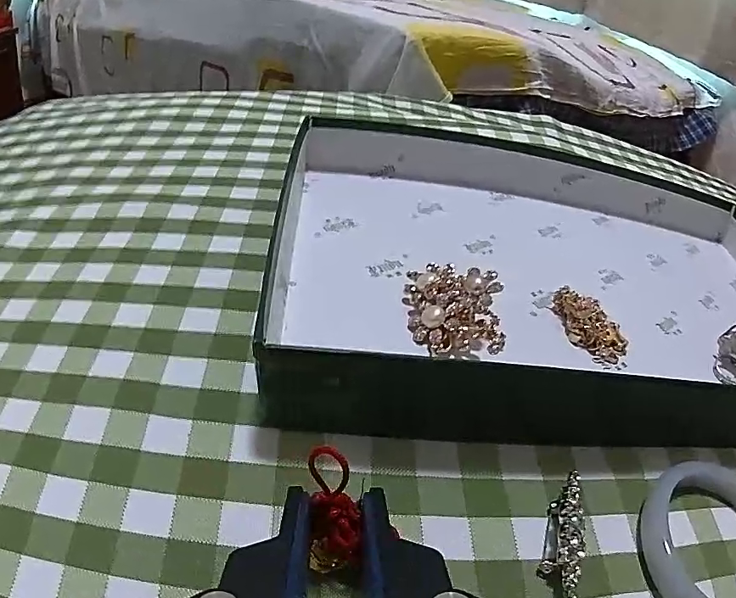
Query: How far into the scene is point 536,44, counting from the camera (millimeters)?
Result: I'd estimate 688 millimeters.
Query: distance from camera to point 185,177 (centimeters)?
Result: Somewhere near 30.2 centimeters.
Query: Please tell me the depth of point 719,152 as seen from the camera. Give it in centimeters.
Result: Looks like 144.3 centimeters.
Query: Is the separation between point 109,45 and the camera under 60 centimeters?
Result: no
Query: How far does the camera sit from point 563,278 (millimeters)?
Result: 258 millimeters from the camera.
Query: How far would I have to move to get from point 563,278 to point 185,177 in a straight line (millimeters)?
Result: Around 224 millimeters, point to point.
